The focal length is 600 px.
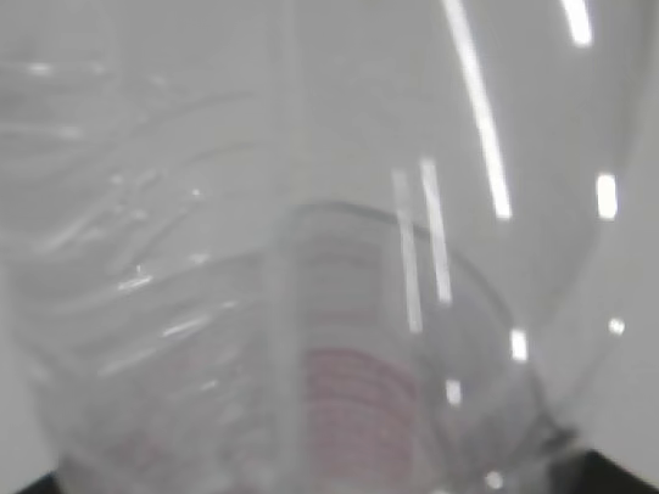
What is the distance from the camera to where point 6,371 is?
437mm

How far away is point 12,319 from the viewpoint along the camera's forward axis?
1.491 feet

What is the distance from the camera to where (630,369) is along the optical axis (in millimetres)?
384

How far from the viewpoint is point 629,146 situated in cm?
43.9

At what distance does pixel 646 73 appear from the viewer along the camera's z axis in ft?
1.50

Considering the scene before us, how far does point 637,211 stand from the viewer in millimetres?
414
